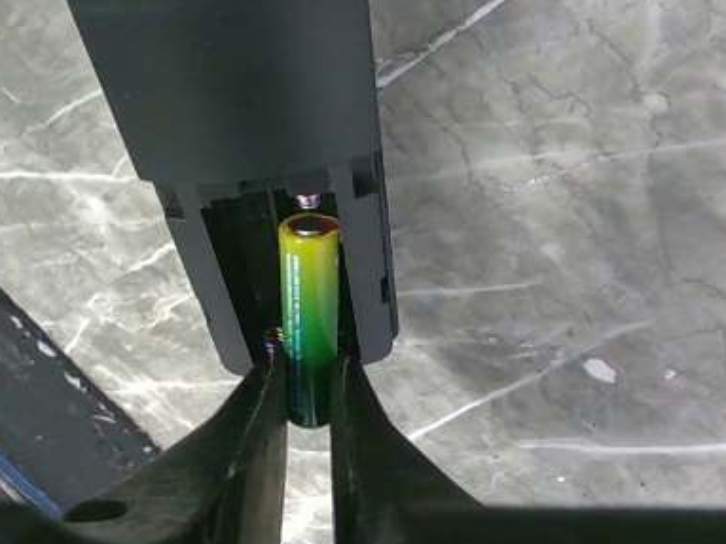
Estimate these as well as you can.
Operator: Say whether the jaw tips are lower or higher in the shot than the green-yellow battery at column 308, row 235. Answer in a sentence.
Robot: The jaw tips are lower in the shot.
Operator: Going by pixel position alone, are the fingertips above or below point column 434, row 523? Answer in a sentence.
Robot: The fingertips appear above point column 434, row 523 in the camera image.
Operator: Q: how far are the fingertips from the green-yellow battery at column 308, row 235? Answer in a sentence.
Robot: The straight-line distance between the gripper tips and the green-yellow battery at column 308, row 235 is 1.4 in.
